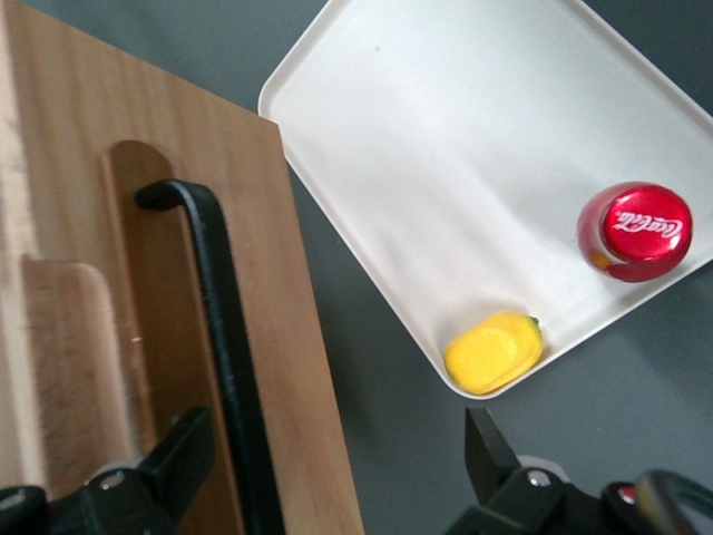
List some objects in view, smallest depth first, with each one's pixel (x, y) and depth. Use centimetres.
1. wooden cabinet: [104, 342]; 13.4 cm
2. red Coca-Cola bottle: [630, 231]; 23.2 cm
3. white tray: [456, 148]; 37.2 cm

